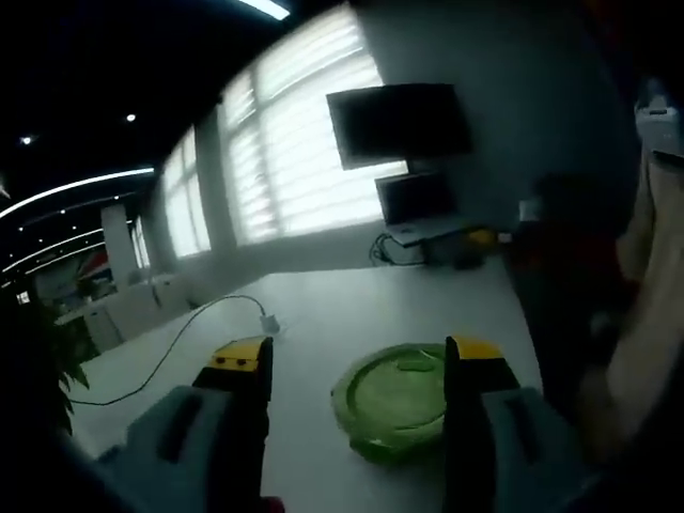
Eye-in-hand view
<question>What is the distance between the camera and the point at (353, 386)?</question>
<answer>0.23 meters</answer>
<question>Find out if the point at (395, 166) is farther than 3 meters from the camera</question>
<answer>no</answer>
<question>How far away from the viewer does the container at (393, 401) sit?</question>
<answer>0.20 meters</answer>
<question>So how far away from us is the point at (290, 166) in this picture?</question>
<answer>1.62 meters</answer>
